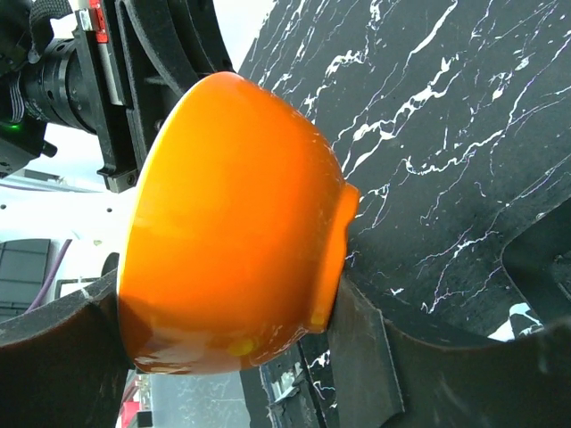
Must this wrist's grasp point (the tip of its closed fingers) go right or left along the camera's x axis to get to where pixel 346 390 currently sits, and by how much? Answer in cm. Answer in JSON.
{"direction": "right", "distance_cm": 3.6}

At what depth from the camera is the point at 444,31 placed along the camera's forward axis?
32.6 centimetres

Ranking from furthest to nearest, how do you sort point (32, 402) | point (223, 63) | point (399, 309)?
point (223, 63)
point (399, 309)
point (32, 402)

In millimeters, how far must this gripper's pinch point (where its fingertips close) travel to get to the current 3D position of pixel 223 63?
115

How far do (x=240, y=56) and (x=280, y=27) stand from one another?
0.431 ft

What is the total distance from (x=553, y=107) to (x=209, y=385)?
0.526m

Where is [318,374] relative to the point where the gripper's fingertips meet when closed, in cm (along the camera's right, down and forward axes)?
(5.0, 13.7, 22.7)

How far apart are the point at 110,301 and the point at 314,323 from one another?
6.3 centimetres

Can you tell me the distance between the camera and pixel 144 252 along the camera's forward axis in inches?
3.79

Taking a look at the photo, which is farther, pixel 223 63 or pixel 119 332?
pixel 223 63

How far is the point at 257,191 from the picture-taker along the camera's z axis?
0.344ft

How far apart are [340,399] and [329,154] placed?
7.5 centimetres

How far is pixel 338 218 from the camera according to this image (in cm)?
12.0

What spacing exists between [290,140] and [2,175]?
278 mm

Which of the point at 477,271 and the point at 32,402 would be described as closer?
the point at 32,402

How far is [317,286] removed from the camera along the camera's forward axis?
11.8 cm

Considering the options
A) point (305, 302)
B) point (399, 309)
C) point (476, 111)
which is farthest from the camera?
point (476, 111)

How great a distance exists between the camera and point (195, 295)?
3.93 inches

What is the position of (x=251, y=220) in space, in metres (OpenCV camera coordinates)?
(-0.009, 0.002, 0.103)

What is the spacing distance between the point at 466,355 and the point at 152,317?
7.7 centimetres

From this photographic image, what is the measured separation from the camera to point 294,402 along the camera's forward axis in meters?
0.401

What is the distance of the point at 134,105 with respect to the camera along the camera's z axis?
18.7 centimetres

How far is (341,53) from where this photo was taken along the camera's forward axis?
43.9 centimetres

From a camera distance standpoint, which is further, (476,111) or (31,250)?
(31,250)

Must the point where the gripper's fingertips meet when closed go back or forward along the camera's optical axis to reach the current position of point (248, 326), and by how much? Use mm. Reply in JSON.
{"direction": "back", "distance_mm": 40}

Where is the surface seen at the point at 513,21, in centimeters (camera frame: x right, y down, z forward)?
(15.7, -13.3, 28.0)

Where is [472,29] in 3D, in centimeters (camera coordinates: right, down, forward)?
(14.2, -14.0, 30.5)
